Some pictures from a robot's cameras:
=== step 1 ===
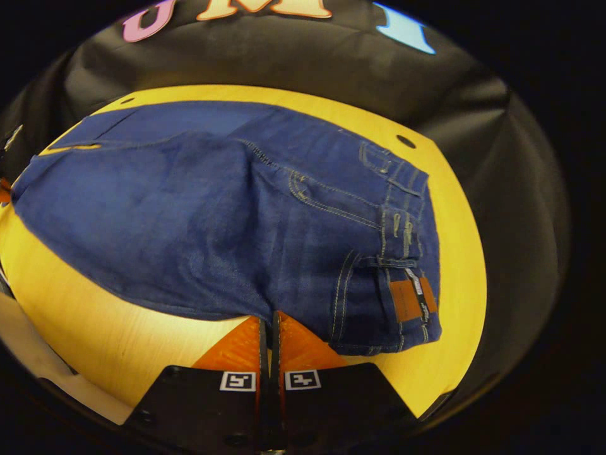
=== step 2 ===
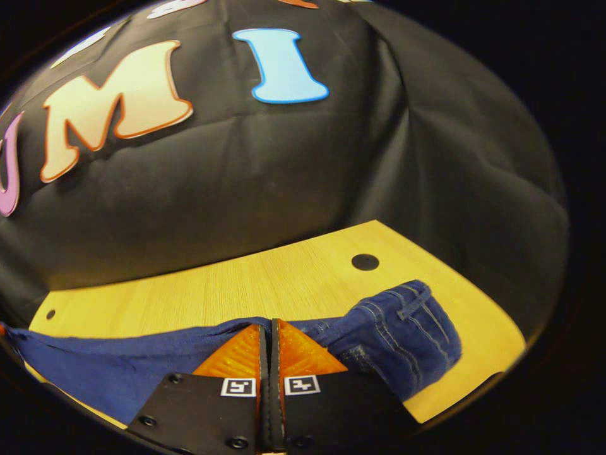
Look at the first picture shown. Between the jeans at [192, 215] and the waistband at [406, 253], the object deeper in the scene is the waistband.
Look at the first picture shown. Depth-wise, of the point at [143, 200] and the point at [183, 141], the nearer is the point at [143, 200].
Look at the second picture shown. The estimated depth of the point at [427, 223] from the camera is 26 inches.
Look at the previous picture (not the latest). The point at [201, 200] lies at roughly 7 inches from the camera.
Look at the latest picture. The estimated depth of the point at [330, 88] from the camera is 14 inches.
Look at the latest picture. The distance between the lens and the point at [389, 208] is 23 inches.
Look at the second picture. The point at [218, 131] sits 13 inches from the camera.
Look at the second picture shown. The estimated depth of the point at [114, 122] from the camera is 8 inches.
